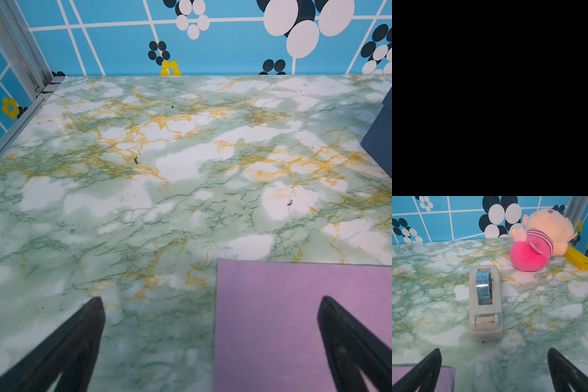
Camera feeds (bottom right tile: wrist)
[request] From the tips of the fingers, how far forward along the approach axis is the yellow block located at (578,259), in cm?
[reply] About 20.1 centimeters
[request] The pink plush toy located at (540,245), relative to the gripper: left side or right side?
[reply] Right
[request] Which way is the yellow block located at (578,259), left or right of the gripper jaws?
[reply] Right
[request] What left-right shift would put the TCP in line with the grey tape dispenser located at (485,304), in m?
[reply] Left: 0.012 meters
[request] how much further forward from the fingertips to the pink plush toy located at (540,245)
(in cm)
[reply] About 16.2 centimeters
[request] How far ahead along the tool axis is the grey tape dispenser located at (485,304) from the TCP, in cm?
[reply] About 8.0 centimeters
